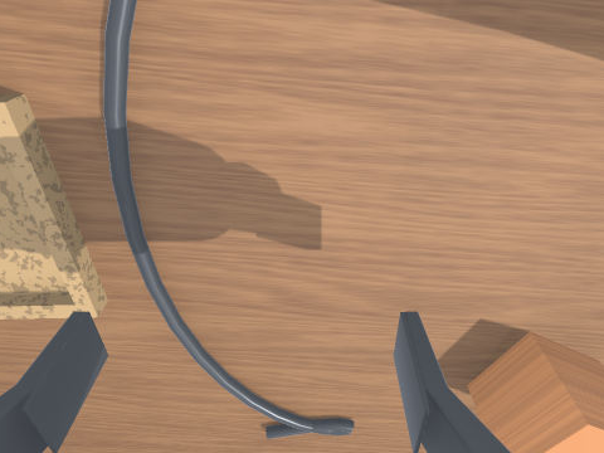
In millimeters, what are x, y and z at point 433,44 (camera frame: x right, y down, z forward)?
(41, -57, 123)

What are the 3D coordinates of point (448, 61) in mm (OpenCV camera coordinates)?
(47, -53, 126)

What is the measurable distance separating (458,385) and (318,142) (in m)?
0.159

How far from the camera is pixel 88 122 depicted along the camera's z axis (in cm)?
13.8

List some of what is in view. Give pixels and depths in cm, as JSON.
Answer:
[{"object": "block", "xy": [558, 403], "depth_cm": 16.5}]

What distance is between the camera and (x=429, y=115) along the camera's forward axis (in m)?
0.135

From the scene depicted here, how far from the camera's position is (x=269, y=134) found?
0.139 metres

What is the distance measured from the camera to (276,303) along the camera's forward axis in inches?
7.21

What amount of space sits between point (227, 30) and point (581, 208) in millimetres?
147

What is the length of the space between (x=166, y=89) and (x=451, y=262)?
0.427ft

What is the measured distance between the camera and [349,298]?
0.594 ft

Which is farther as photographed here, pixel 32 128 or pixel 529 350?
pixel 529 350

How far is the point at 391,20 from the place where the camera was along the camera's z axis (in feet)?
0.393

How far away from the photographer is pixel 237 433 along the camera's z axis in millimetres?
241

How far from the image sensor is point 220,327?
0.192 meters

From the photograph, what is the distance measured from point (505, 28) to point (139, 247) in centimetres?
15.0

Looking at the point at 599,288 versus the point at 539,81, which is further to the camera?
the point at 599,288
